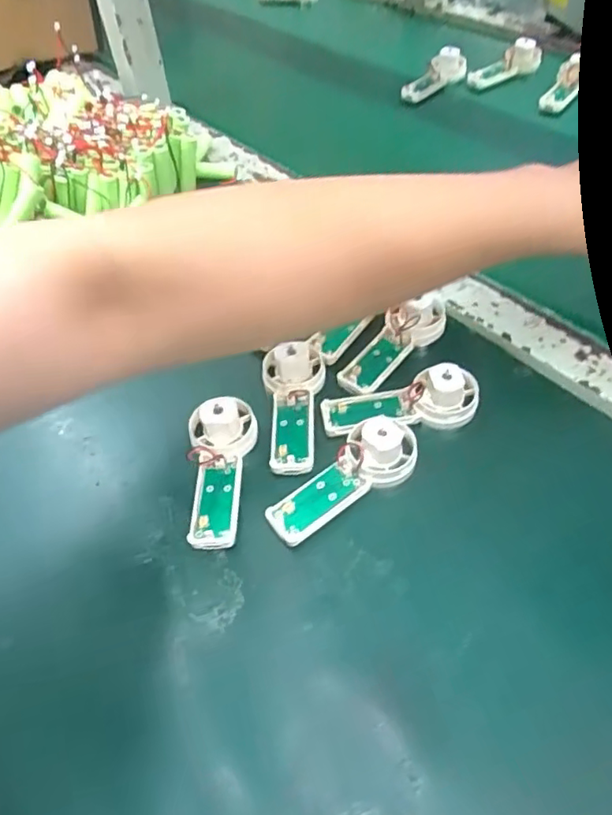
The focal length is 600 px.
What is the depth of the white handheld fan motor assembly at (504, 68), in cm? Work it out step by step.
Edge pixels: (469, 88), (536, 41)
Real size ≈ 9.3 cm
Apparent size = √((536 - 469)² + (88 - 41)²) = 82 px
Distance from the camera = focal length × real size / apparent size = 600 × 9.3 / 82 = 68.0 cm
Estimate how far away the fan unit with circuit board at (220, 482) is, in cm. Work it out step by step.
Edge pixels: (222, 396), (220, 550)
Real size ≈ 8.6 cm
Apparent size = √((222 - 220)² + (550 - 396)²) = 154 px
Distance from the camera = focal length × real size / apparent size = 600 × 8.6 / 154 = 33.5 cm
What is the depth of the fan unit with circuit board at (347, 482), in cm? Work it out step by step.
Edge pixels: (266, 521), (414, 432)
Real size ≈ 9.3 cm
Apparent size = √((414 - 266)² + (521 - 432)²) = 173 px
Distance from the camera = focal length × real size / apparent size = 600 × 9.3 / 173 = 32.3 cm
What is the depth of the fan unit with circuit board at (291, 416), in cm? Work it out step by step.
Edge pixels: (293, 341), (293, 475)
Real size ≈ 8.0 cm
Apparent size = 475 - 341 = 134 px
Distance from the camera = focal length × real size / apparent size = 600 × 8.0 / 134 = 35.8 cm
